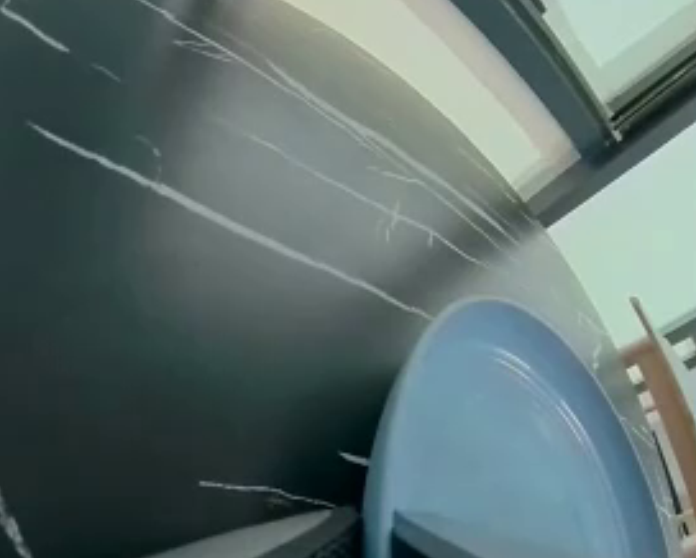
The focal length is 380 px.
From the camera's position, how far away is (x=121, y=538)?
6.9cm

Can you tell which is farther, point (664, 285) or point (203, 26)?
point (664, 285)

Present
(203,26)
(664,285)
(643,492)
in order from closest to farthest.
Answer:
(643,492) < (203,26) < (664,285)

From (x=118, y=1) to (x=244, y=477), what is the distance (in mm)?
266

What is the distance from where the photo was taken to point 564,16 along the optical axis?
66.7cm

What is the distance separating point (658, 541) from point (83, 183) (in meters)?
0.343

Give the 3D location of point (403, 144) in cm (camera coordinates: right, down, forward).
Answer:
(4.7, -11.8, 33.1)

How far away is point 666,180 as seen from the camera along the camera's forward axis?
0.962 m

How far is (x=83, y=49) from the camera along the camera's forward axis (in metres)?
0.150

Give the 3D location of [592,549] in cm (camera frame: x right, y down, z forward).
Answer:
(13.3, 14.4, 15.6)

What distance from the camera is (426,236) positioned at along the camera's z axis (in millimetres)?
253

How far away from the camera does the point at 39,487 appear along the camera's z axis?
0.211 feet

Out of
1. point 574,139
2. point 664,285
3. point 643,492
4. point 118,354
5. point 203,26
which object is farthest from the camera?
point 664,285

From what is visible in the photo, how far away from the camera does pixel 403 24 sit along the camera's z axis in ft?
2.187

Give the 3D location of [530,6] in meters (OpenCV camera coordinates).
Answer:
(0.328, -0.511, 0.603)

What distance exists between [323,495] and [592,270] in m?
1.493

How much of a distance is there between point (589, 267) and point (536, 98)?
2.473ft

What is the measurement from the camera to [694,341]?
1977mm

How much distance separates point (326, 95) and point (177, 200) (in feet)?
0.626

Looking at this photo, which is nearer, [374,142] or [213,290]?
[213,290]

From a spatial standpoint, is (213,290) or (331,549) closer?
(331,549)

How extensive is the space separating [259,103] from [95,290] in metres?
0.159

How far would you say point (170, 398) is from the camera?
3.78 inches
